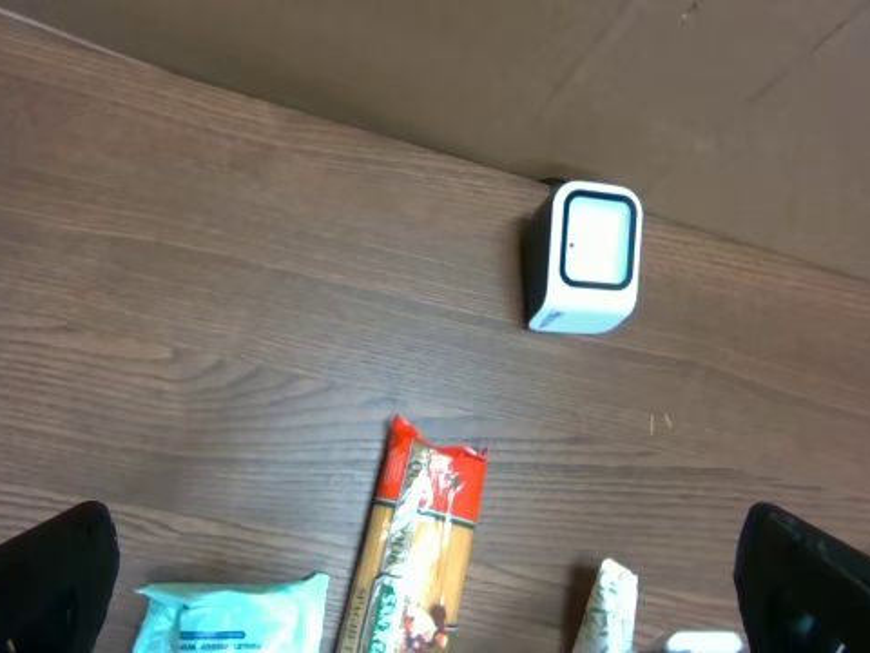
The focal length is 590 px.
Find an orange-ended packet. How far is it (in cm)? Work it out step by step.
Position in the image: (401, 617)
Opposite edges: (367, 533), (469, 559)
Apparent size = sqrt((469 - 367)**2 + (559 - 533)**2) = 105 px
Real size ~ 8.2 cm
Depth = focal length * real size / apparent size = 590 * 8.2 / 105 = 46.1 cm
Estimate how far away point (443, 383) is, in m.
0.53
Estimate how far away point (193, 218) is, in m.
0.51
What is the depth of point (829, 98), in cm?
45.5
